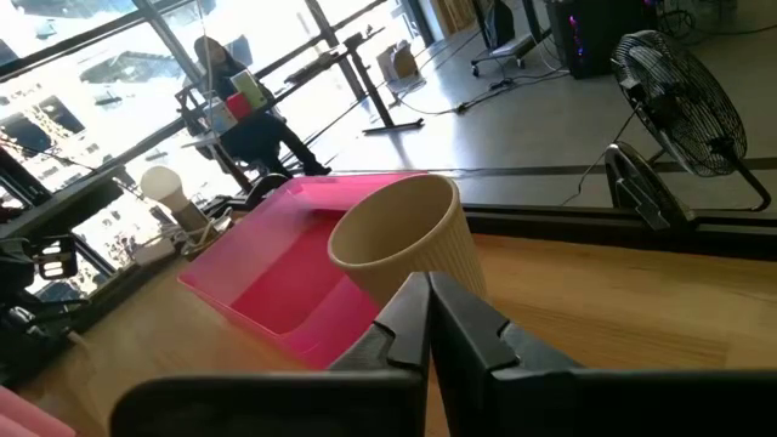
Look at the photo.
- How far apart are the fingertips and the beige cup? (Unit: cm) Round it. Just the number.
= 16
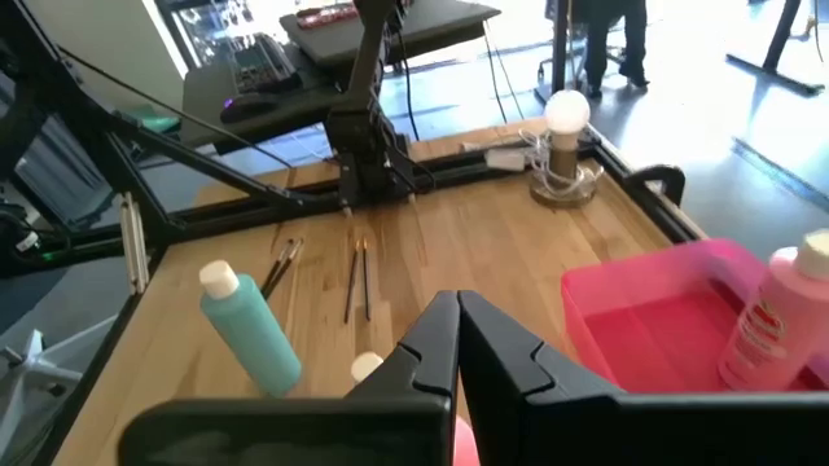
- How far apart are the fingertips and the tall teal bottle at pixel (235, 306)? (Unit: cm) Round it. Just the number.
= 31
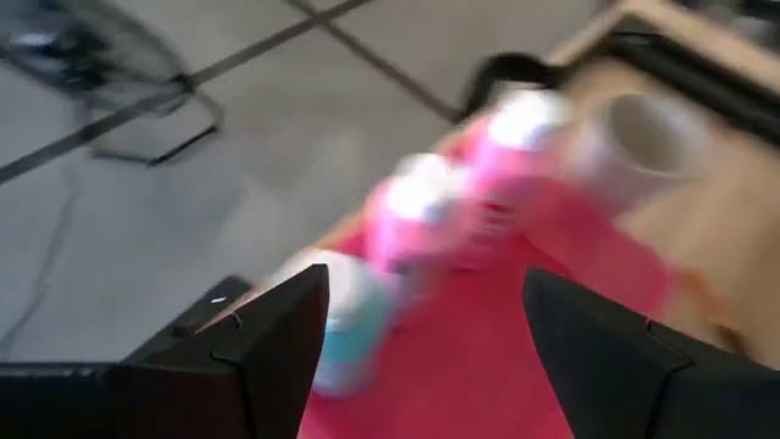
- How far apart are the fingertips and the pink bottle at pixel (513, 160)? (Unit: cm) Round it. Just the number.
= 13
